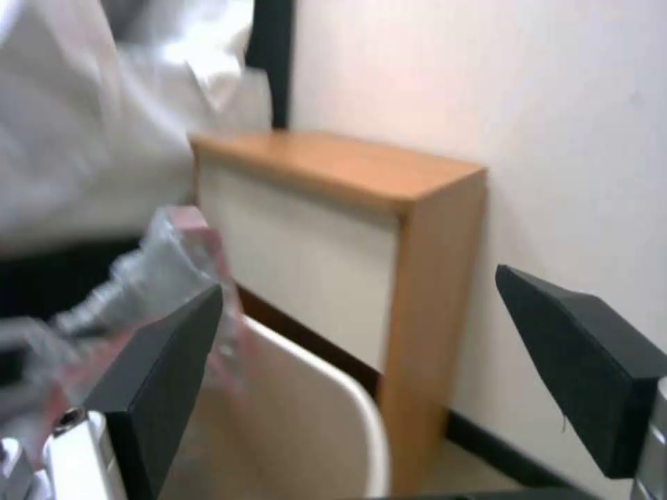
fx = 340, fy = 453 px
the spot at pixel <331, 44>/the spot at pixel <472, 213> farther from lens: the spot at pixel <331, 44>
estimated 3D distance, the spot at pixel <472, 213> to the spot at pixel <331, 44>: 16.6 inches
camera depth of the spot at pixel <294, 59>: 32.0 inches
more distant of the spot at pixel <239, 69> / the spot at pixel <651, 225>: the spot at pixel <239, 69>
